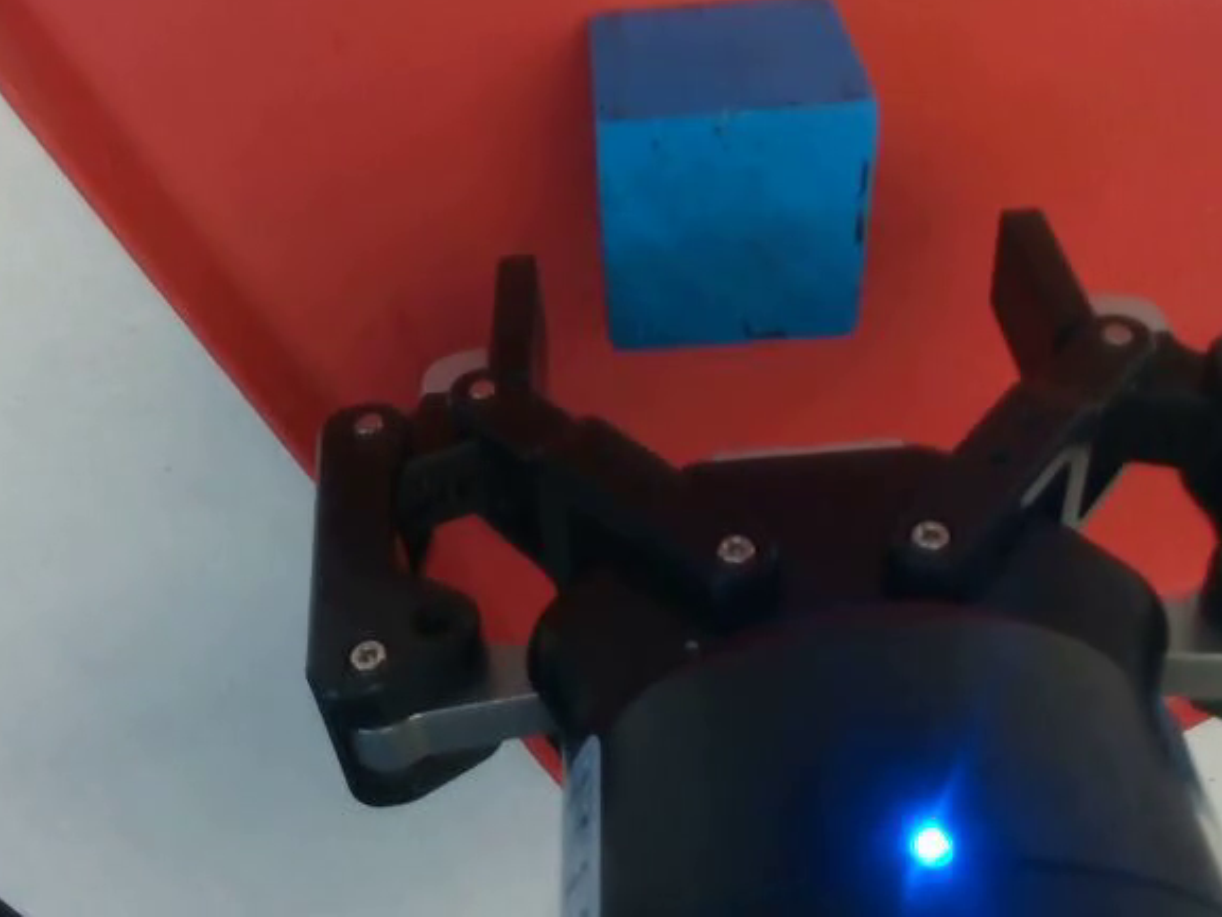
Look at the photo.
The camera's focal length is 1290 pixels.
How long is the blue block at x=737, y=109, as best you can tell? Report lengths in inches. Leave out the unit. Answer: 2.6
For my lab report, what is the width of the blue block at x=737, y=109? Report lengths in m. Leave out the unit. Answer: 0.047
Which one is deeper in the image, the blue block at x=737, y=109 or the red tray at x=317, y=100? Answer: red tray
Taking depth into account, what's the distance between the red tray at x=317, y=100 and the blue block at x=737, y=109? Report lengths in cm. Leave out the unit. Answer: 9.7
